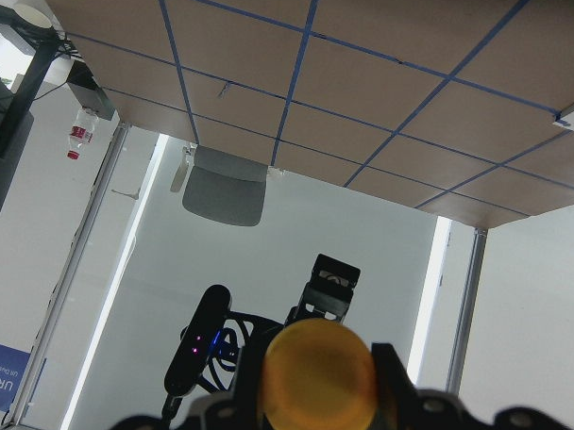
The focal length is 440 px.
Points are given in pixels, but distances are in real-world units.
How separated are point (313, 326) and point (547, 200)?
1.11 m

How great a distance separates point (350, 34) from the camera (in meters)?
0.66

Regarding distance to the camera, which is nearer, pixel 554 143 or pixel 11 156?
pixel 554 143

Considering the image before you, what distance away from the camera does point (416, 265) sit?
237.0 centimetres

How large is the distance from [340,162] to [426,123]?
36.3cm

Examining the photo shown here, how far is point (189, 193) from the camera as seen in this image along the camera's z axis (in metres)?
2.23

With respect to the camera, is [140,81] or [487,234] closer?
[140,81]

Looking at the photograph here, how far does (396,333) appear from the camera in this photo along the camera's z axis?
2343 mm

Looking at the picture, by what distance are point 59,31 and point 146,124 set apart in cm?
35.5

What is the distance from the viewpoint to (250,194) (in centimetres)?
223.4

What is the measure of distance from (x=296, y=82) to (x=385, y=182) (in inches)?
20.46

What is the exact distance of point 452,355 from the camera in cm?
132.6

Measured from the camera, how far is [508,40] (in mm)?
580

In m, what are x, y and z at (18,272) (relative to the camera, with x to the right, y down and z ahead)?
(-1.457, 0.310, 2.366)

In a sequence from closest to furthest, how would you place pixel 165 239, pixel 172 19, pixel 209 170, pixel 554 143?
pixel 172 19 < pixel 554 143 < pixel 209 170 < pixel 165 239

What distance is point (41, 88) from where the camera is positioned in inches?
43.85

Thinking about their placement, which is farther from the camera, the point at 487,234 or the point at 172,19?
the point at 487,234

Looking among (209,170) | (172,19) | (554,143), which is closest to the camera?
(172,19)

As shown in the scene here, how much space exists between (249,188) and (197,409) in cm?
213.1

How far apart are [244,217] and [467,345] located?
1.25m

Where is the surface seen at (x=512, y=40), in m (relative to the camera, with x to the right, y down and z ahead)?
(0.301, -0.234, 0.578)

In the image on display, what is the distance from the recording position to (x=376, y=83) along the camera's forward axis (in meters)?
0.77

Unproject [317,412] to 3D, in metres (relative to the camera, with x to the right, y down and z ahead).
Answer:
(0.010, 0.064, 0.141)
